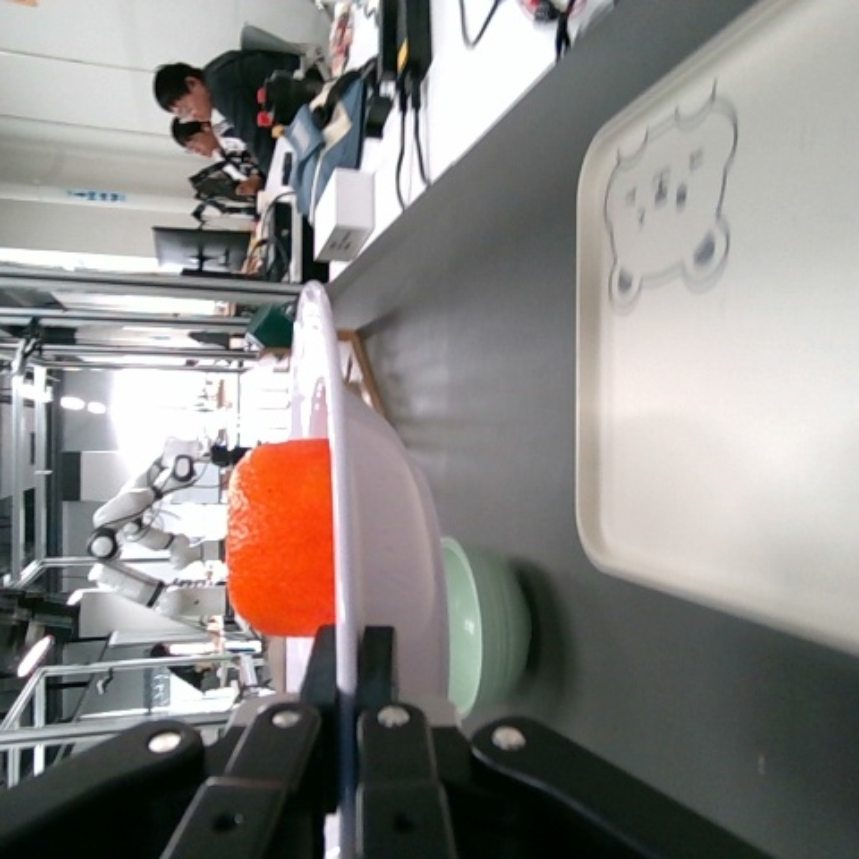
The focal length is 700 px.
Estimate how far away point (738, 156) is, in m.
0.33
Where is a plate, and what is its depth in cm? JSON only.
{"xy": [392, 503], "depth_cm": 17.3}
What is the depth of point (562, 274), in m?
0.49
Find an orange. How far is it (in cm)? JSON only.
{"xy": [280, 539], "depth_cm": 18.5}
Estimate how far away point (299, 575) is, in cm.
18.5
